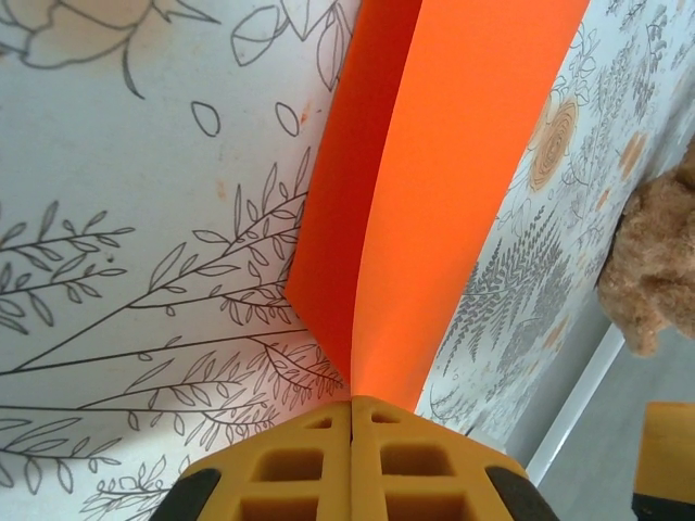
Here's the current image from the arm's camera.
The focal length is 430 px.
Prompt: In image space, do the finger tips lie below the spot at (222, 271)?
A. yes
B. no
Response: A

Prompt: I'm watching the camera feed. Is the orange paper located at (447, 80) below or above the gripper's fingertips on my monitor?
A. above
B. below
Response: A

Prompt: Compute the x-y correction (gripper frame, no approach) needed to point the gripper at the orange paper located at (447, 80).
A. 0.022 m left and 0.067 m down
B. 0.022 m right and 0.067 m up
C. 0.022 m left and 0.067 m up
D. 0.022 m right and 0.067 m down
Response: B

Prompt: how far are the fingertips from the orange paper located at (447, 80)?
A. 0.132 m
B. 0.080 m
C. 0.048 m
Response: B

